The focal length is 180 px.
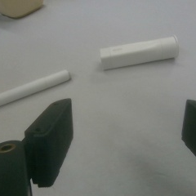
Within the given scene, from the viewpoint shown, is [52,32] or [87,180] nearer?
[87,180]

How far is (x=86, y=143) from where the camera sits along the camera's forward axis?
0.154 m

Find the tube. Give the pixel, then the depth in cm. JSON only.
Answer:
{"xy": [139, 52], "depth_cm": 19.9}

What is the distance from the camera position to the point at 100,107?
17.8cm

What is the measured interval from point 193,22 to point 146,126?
0.656 ft

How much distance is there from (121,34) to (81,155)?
19.2 centimetres

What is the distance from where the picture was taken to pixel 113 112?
0.171 meters

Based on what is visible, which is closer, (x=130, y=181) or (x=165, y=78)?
(x=130, y=181)

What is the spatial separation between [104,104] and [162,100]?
2.27 inches

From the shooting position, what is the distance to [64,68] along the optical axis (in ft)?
0.754

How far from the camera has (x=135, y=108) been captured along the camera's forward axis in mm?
170

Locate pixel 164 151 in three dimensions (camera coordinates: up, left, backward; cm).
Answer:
(-4.3, -5.3, -13.7)

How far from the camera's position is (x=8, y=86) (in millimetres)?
223

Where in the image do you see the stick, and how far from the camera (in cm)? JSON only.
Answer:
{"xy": [4, 98], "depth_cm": 20.3}

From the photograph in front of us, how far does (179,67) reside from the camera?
0.649ft

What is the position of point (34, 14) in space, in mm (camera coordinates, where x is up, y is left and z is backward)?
(166, 126, -361)

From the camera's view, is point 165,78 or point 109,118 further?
point 165,78

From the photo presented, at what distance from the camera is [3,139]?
0.564ft

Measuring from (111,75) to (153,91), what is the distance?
53 millimetres
